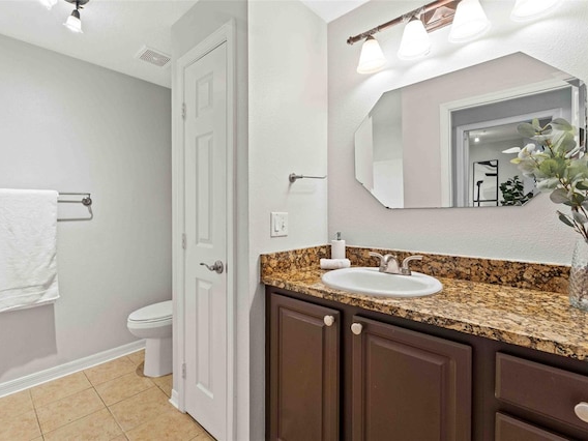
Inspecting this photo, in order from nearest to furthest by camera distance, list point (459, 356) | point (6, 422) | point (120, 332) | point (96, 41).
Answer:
1. point (459, 356)
2. point (6, 422)
3. point (96, 41)
4. point (120, 332)

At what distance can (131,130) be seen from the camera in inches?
101

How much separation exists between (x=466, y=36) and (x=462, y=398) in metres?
1.40

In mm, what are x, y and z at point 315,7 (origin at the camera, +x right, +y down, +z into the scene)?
(119, -1209, 1703)

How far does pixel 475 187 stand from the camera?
53.3 inches

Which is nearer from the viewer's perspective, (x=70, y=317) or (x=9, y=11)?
(x=9, y=11)

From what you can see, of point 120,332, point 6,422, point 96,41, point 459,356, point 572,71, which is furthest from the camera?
point 120,332

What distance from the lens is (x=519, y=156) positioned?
1043 millimetres

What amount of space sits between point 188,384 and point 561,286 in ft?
6.15

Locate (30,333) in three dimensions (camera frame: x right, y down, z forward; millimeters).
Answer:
(-1849, 794, 2058)

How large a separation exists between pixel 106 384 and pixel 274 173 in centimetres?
193

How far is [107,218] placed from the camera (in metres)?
2.42

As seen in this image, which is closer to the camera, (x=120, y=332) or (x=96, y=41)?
(x=96, y=41)

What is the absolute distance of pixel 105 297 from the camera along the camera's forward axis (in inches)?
94.6

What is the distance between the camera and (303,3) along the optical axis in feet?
5.44

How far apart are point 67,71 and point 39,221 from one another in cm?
113

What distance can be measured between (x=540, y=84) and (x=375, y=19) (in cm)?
89

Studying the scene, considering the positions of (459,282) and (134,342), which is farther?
(134,342)

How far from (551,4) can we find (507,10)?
156 mm

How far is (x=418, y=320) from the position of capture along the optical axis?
918mm

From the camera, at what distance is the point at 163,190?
2.80m

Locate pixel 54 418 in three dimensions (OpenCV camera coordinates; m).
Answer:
(-1.40, 1.16, 1.71)

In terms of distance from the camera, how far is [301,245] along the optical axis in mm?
1644
